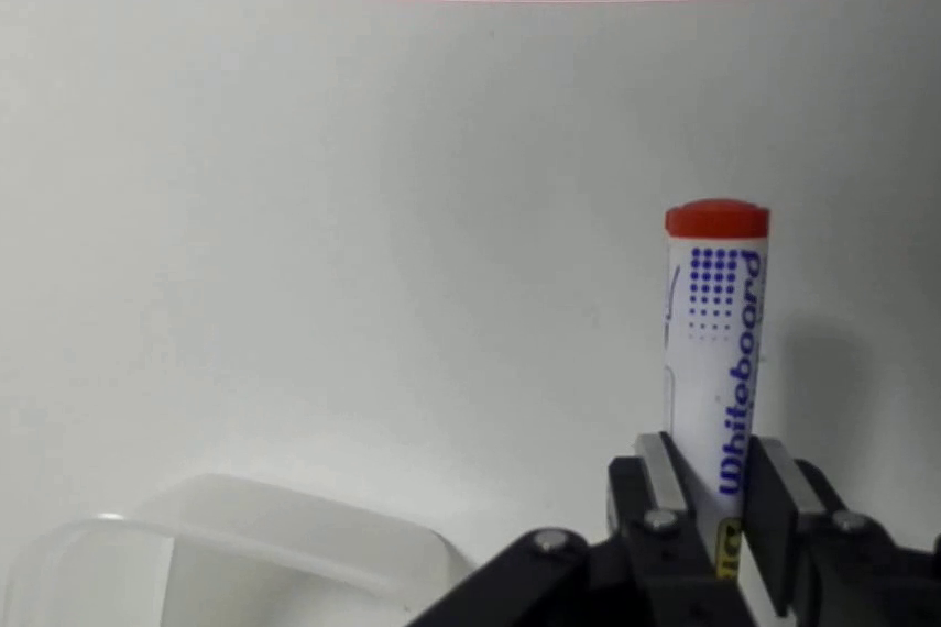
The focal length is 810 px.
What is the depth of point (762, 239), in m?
0.153
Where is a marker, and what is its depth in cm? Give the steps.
Location: (714, 363)
Edges: (664, 387), (754, 389)
Size in pixels = √((754 - 664)² + (389 - 387)²) = 90 px
Actual size ≈ 1.8 cm
Depth = focal length × actual size / size in pixels = 810 × 1.8 / 90 = 16.2 cm
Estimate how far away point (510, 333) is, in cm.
22.2
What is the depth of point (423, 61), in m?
0.199
